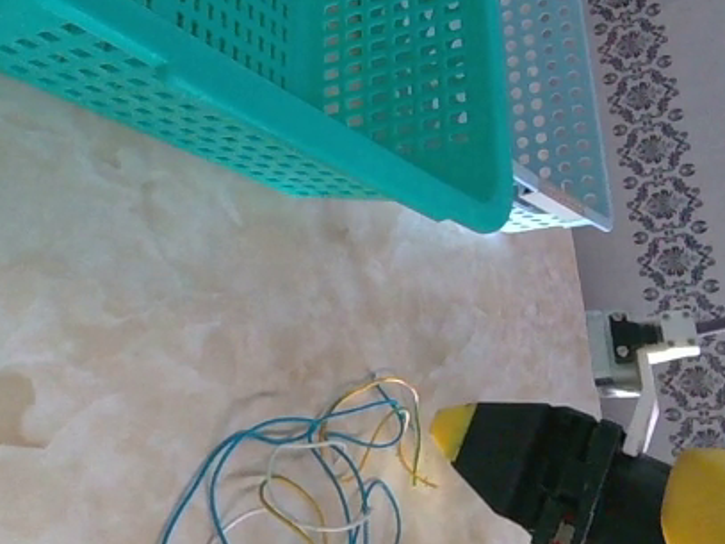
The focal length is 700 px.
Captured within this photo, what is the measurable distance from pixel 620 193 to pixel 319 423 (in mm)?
534

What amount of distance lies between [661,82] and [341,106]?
0.51 meters

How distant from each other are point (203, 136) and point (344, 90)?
123 mm

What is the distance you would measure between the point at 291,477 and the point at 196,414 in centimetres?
6.5

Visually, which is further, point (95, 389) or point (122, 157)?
point (122, 157)

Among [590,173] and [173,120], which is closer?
[173,120]

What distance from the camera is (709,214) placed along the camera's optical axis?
71.7 centimetres

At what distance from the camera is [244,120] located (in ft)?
0.63

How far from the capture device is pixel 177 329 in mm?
289

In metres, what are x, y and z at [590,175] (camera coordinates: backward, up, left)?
(-0.544, 0.074, -0.173)

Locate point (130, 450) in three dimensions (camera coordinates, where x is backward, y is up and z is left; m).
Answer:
(-0.263, -0.067, 0.088)

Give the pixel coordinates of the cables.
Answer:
(294, 514)

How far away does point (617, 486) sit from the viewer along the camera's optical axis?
1.136 ft

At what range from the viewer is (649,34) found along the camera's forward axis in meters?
0.76

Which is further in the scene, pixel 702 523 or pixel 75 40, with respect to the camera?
pixel 75 40

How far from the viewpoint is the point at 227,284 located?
1.039 ft

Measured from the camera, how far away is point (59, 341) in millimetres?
245

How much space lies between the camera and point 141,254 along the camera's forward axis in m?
0.28
